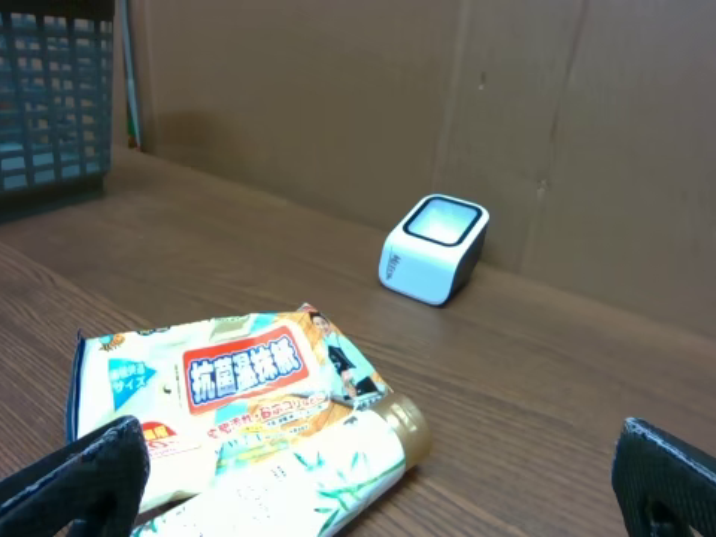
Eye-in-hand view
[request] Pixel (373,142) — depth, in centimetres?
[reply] Estimated at 71.5 centimetres.
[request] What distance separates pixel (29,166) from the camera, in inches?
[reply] I'd say 24.2 inches.
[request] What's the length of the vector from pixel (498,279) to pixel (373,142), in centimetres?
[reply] Roughly 27.3 centimetres in a straight line.
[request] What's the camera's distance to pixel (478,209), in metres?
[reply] Depth: 0.571 metres.
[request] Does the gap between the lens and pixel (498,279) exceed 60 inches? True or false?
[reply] false
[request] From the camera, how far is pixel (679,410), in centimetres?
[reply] 40.8 centimetres from the camera.
